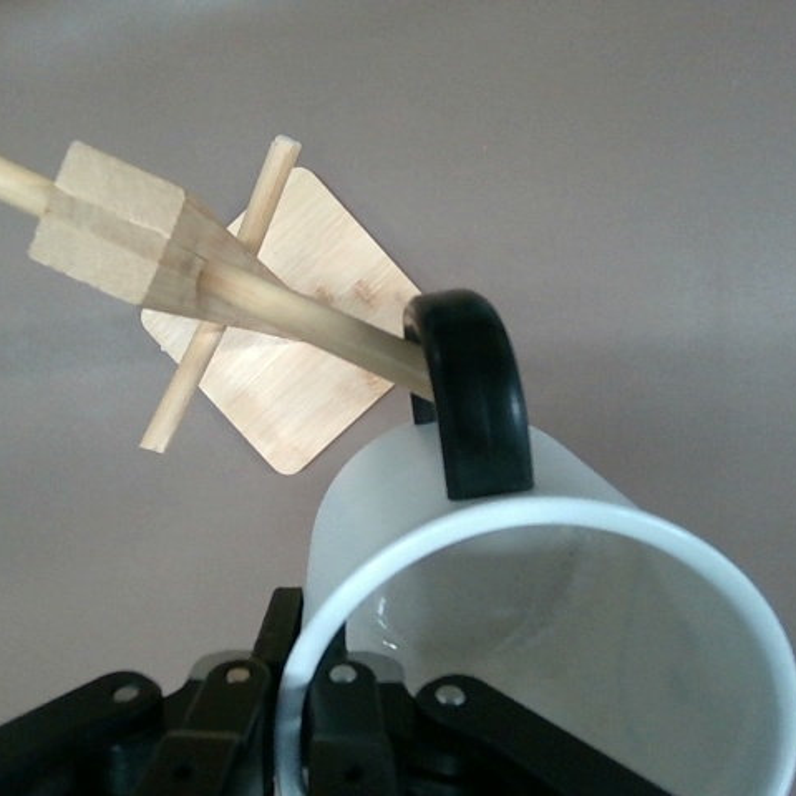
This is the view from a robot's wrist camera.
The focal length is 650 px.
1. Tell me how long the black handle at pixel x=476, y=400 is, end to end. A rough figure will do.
4 cm
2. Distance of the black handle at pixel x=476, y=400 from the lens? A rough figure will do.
11 cm
